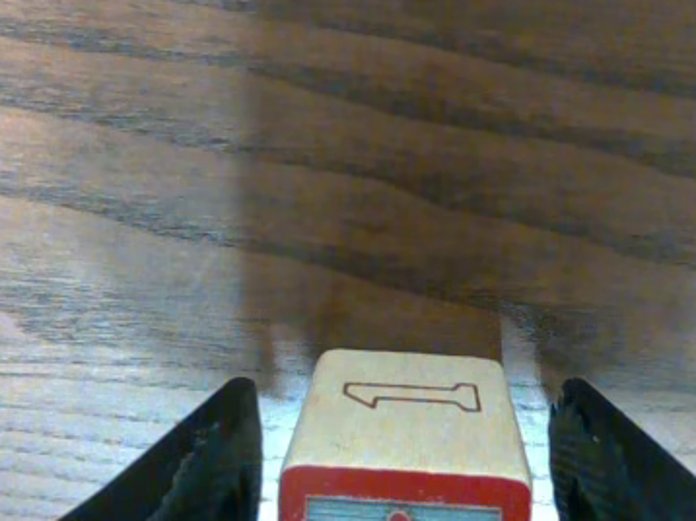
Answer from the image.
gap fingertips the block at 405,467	2.4 centimetres.
